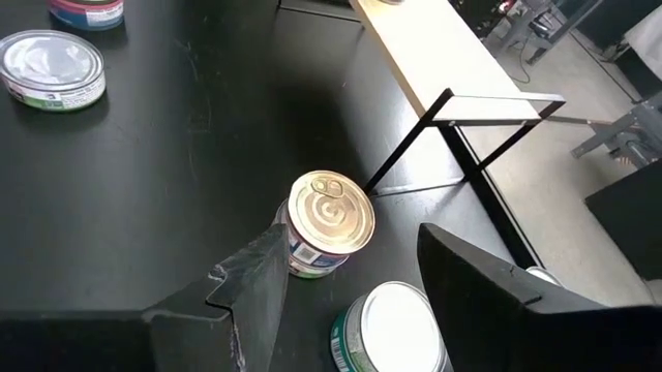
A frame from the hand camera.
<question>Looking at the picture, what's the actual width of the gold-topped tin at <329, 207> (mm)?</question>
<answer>86 millimetres</answer>
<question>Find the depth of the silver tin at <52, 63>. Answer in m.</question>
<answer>Maybe 0.334 metres.</answer>
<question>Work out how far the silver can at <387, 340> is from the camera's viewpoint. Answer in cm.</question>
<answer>Maybe 27.4 centimetres.</answer>
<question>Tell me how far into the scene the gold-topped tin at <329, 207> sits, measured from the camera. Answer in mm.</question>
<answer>314 millimetres, roughly.</answer>
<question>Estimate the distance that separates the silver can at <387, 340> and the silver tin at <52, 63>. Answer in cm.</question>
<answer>Roughly 41.3 centimetres.</answer>
